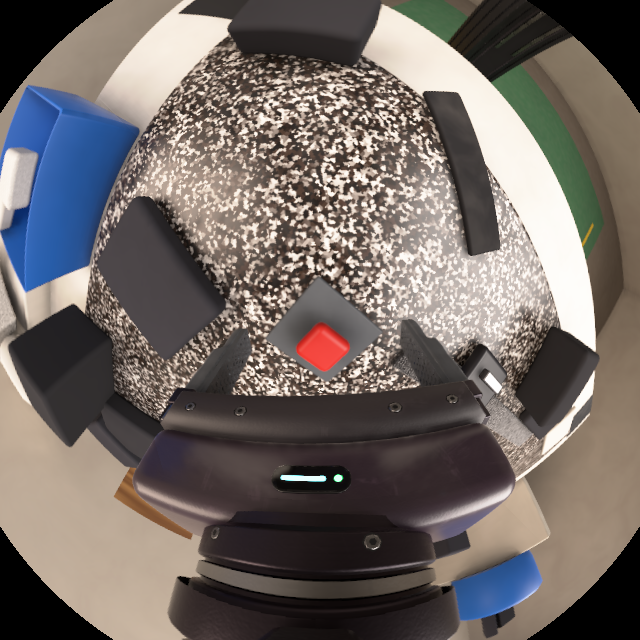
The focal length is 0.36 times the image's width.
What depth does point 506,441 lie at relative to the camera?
381mm

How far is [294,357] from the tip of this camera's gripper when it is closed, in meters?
0.123

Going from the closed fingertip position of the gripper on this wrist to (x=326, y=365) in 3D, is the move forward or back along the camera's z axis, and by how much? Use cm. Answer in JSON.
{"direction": "forward", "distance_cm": 7.5}

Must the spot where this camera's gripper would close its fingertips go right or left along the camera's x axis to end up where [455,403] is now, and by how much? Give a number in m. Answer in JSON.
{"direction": "right", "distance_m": 0.041}

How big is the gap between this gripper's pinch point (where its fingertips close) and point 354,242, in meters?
0.114

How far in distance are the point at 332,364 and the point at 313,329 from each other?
44 mm

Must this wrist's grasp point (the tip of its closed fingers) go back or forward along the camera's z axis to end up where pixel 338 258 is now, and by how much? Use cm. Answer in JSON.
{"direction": "forward", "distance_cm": 6.9}

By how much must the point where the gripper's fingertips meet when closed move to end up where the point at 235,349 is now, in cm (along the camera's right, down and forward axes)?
(-5.7, 0.7, -2.5)

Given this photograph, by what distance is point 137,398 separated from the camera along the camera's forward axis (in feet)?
1.133

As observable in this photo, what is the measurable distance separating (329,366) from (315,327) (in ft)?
0.152

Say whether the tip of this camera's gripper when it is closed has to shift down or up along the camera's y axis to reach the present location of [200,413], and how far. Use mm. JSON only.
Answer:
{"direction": "down", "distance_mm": 21}

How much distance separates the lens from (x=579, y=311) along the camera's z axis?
11.21 inches

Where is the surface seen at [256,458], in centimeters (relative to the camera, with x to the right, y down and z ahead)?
(-1.7, 3.7, 5.2)

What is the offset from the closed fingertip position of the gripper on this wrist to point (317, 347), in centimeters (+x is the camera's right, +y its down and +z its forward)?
(-0.6, 1.6, 6.6)

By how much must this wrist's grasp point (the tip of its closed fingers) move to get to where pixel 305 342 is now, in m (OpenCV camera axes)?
(-0.018, 0.011, 0.067)

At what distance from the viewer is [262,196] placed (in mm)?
207

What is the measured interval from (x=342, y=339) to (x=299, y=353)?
0.047 meters

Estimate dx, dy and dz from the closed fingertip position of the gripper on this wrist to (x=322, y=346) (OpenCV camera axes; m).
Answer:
(-0.001, 0.015, 0.066)

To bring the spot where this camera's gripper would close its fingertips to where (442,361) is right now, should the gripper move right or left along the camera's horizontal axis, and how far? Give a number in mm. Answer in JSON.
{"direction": "right", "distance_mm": 59}

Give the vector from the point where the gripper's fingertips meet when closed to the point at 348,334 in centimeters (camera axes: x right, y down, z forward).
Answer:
(3.0, 0.5, 9.8)
